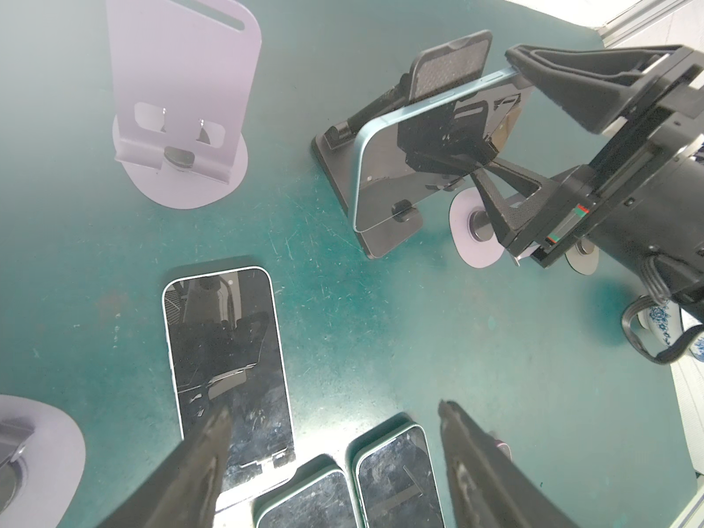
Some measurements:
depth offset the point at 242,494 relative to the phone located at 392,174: 3.4 centimetres.
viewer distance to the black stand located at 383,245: 27.1 centimetres.
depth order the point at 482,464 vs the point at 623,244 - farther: The point at 623,244.
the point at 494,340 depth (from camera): 33.6 centimetres.
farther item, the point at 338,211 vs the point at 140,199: The point at 338,211.
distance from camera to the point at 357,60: 28.0 centimetres.
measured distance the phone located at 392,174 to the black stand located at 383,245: 10.5 centimetres.
